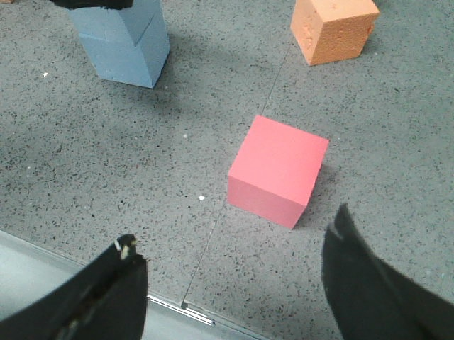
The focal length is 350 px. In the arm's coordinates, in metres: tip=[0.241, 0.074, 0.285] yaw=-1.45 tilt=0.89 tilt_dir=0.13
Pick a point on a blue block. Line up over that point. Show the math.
Blue block: at (126, 61)
Spot straight below the gripper: (235, 320)
Error right in the picture: about -0.099 m
Error up in the picture: about 0.227 m
Picture right, in the arm's axes = (cos(yaw), sin(yaw)) = (cos(-1.45), sin(-1.45)) = (0.121, -0.993)
Picture up, in the arm's axes = (-sin(yaw), cos(yaw)) = (0.993, 0.121)
Move = error right * picture right + error up * picture up = -0.099 * (0.121, -0.993) + 0.227 * (0.993, 0.121) = (0.213, 0.126) m
Target = tip + move = (0.241, 0.074) + (0.213, 0.126) = (0.454, 0.200) m
Length of the move = sqrt(0.213^2 + 0.126^2) = 0.247 m
Lined up already (within 0.02 m)? 0.247 >= 0.02, so no
